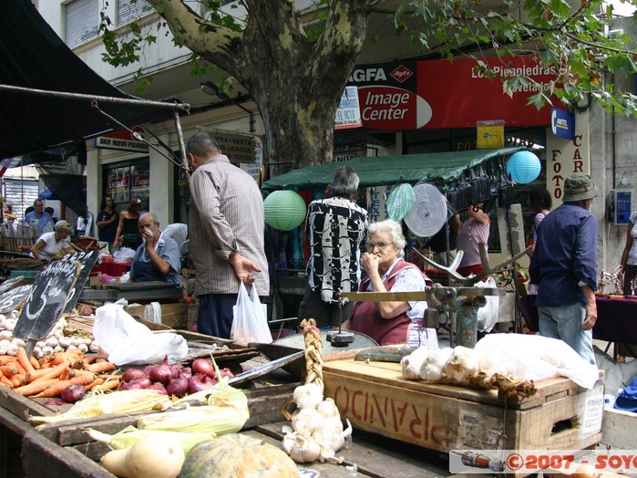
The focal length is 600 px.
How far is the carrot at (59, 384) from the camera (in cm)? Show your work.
Edge pixels: (32, 396), (94, 375)
Actual size ≈ 29.4 cm
Size in the image = √((94 - 32)² + (396 - 375)²) = 65 px
Depth = focal length × actual size / size in the image = 600 × 29.4 / 65 = 271.4 cm
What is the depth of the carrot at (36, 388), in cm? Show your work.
Edge pixels: (18, 393), (58, 379)
Actual size ≈ 18.7 cm
Size in the image = √((58 - 18)² + (393 - 379)²) = 42 px
Depth = focal length × actual size / size in the image = 600 × 18.7 / 42 = 267.1 cm
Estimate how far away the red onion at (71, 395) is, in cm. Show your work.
Edge pixels: (60, 394), (86, 394)
Actual size ≈ 11.1 cm
Size in the image = 86 - 60 = 26 px
Depth = focal length × actual size / size in the image = 600 × 11.1 / 26 = 256.2 cm
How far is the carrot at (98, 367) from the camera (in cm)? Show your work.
Edge pixels: (88, 371), (113, 364)
Actual size ≈ 13.1 cm
Size in the image = √((113 - 88)² + (371 - 364)²) = 26 px
Depth = focal length × actual size / size in the image = 600 × 13.1 / 26 = 302.3 cm
